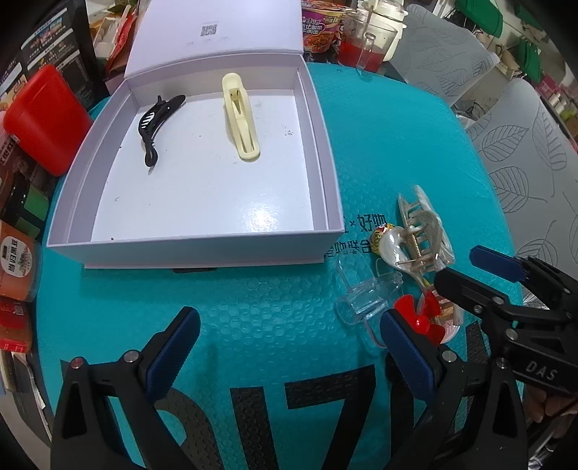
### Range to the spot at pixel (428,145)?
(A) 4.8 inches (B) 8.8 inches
B

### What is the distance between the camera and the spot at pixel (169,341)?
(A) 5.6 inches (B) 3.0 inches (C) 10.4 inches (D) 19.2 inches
B

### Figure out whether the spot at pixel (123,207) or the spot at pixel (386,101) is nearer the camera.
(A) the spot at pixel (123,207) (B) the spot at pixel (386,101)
A

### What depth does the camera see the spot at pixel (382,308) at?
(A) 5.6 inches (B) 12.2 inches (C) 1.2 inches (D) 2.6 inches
A

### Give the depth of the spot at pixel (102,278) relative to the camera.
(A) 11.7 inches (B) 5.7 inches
B

